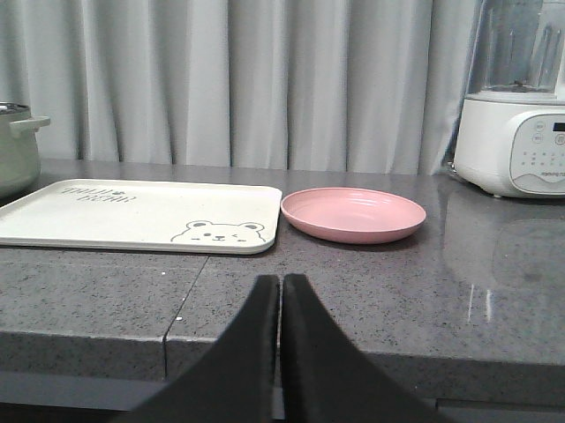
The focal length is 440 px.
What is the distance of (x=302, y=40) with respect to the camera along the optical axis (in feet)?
2.978

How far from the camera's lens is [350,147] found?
964mm

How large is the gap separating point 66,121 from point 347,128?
619 mm

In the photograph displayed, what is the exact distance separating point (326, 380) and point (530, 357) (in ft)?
1.143

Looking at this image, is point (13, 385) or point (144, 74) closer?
point (13, 385)

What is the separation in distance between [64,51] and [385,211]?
30.02 inches

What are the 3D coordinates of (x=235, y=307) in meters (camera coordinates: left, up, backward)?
(0.042, -0.099, -0.403)

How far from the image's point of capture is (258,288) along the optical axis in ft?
0.341

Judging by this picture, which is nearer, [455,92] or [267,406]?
[267,406]

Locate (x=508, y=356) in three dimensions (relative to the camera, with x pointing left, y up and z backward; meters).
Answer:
(-0.179, -0.124, -0.347)

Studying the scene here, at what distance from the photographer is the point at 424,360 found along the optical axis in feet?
1.138

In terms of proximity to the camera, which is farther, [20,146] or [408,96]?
[408,96]

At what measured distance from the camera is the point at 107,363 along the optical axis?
14.28 inches

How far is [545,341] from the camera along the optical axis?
0.367m

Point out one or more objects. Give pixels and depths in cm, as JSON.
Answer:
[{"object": "white blender appliance", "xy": [516, 132], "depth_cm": 71.2}, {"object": "tray", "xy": [132, 211], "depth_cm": 63.8}]

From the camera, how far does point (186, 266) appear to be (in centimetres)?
47.9

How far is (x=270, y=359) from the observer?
7.8 centimetres

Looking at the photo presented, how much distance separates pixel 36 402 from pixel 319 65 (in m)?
0.761
